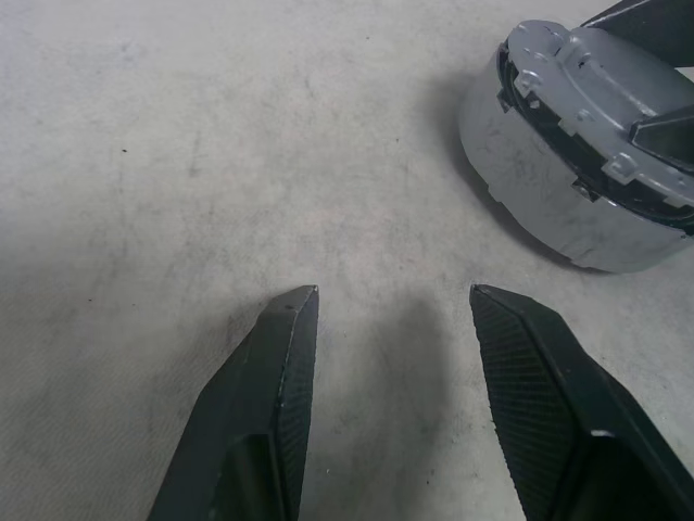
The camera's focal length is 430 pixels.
Guess how far the motor housing near 554,207 is from the lens. 4.7 inches
Give me the range from the camera to pixel 121,360. 3.5 inches
Please give distance of the motor housing near 554,207 from pixel 52,97. 5.7 inches
Find the distance between pixel 285,277 and the camera. 4.3 inches
From the camera, how far is pixel 52,97? 4.6 inches
Which one is farther, camera-wise: pixel 518,444 or pixel 117,168? Pixel 117,168
How far back from the lens is pixel 186,220? 4.3 inches
